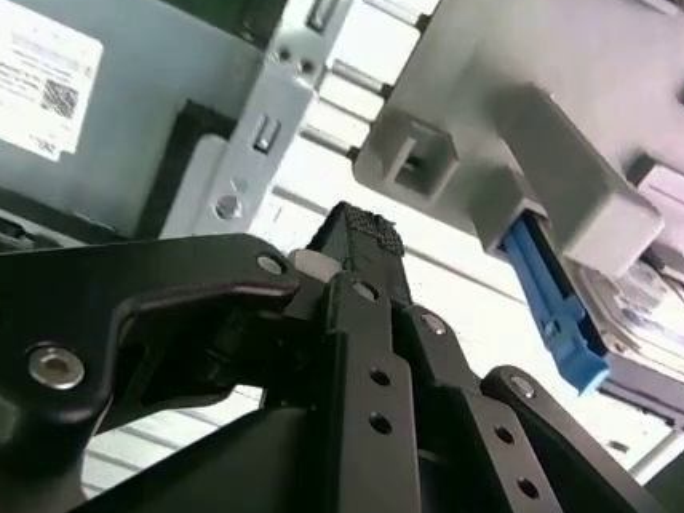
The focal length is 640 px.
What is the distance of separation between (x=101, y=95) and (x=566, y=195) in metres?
0.171

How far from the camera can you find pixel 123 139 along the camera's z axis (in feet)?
0.649

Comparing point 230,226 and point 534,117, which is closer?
point 230,226

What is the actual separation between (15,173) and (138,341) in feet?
0.456

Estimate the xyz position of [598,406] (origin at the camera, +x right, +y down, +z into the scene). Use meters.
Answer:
(0.188, 0.110, 0.466)

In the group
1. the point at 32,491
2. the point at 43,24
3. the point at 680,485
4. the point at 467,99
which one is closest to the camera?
the point at 32,491

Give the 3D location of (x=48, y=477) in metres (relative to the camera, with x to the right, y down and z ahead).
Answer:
(-0.034, 0.025, 0.070)

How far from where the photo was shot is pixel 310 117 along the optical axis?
35.6 cm

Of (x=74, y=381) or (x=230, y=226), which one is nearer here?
(x=74, y=381)

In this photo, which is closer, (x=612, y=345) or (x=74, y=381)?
(x=74, y=381)

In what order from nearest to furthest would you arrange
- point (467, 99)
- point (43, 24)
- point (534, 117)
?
point (43, 24), point (534, 117), point (467, 99)

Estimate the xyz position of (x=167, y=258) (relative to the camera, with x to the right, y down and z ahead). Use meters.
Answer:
(-0.029, 0.000, 0.103)

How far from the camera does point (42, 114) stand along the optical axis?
0.194 m

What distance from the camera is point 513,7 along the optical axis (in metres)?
0.319

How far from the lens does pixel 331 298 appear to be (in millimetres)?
117

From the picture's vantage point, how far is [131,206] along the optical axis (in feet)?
0.684

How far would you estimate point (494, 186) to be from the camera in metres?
0.364

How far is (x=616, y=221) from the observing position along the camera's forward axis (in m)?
0.224

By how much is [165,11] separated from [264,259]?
0.100 metres

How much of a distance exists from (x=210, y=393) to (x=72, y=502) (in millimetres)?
42

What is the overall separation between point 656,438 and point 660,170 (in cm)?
23.4

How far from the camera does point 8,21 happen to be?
0.592ft

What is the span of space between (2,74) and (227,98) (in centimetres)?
6.9
